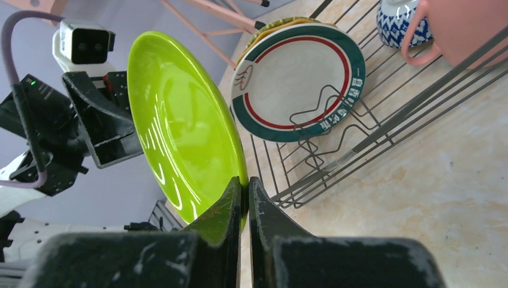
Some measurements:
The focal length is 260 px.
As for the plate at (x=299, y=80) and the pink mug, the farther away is the plate.
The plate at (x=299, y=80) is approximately 19.5 cm in width.
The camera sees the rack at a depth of 38.9 cm.
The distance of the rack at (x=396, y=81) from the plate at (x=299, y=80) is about 14.9 cm.
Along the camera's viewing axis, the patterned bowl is 34.8 cm out.
